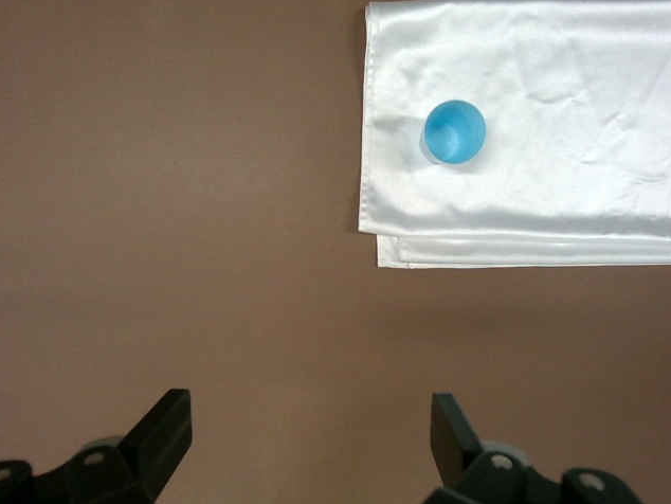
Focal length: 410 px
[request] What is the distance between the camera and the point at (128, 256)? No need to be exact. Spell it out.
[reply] six hundred two millimetres
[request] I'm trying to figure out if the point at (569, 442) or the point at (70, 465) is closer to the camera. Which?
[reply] the point at (70, 465)
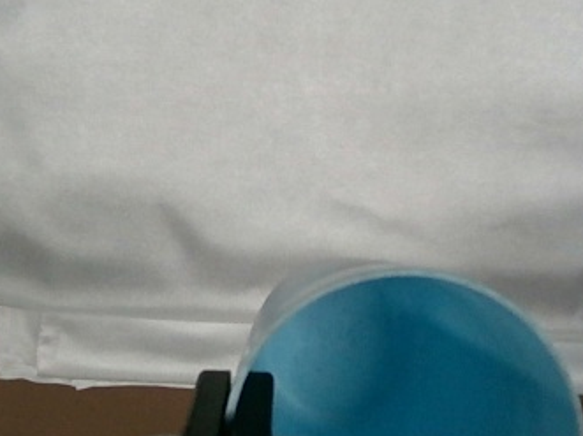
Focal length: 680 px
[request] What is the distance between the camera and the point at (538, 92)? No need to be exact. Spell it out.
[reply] three hundred thirty-nine millimetres
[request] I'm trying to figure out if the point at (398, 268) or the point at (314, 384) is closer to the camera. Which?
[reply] the point at (398, 268)
